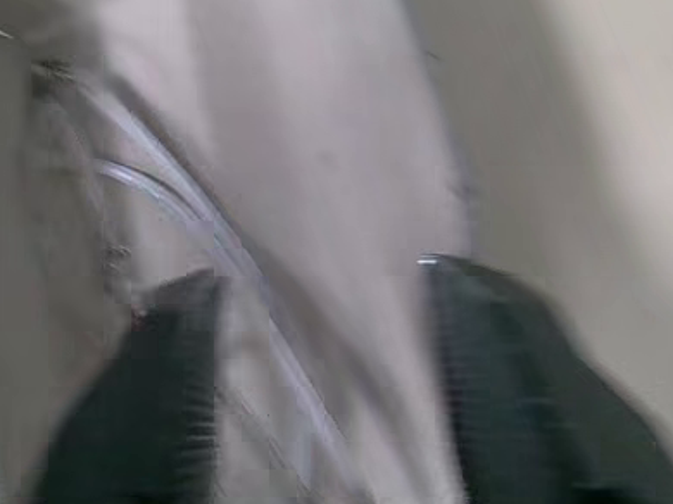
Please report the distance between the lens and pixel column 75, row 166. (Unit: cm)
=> 15.0 centimeters
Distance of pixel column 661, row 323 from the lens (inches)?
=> 5.4 inches
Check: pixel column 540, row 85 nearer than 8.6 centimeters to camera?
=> Nope
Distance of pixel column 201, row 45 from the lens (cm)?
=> 15.1 centimeters
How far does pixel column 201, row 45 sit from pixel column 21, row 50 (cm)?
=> 4.3 centimeters
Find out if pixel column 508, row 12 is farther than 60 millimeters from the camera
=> Yep
